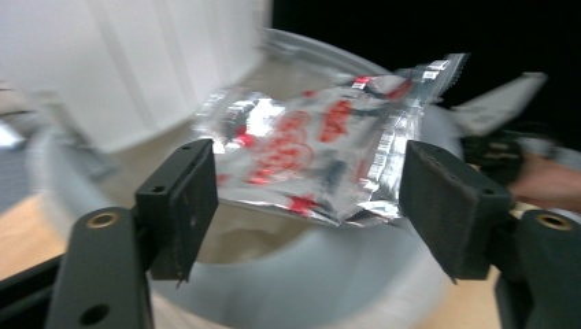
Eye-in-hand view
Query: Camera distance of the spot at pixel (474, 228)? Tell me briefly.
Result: About 7.4 centimetres.
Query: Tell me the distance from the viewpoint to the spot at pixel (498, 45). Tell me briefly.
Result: Approximately 40.5 centimetres.
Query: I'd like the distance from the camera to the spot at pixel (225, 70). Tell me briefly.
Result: Estimated at 21.3 centimetres.
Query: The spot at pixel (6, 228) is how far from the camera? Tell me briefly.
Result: Depth: 38.1 centimetres.
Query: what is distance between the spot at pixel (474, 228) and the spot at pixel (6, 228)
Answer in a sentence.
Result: That's roughly 51.8 centimetres.
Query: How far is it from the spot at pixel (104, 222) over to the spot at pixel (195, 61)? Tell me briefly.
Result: Approximately 14.5 centimetres.
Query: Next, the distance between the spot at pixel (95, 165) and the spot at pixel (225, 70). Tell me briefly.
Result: Roughly 11.1 centimetres in a straight line.
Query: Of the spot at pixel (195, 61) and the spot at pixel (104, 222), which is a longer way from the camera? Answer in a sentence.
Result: The spot at pixel (195, 61) is farther.
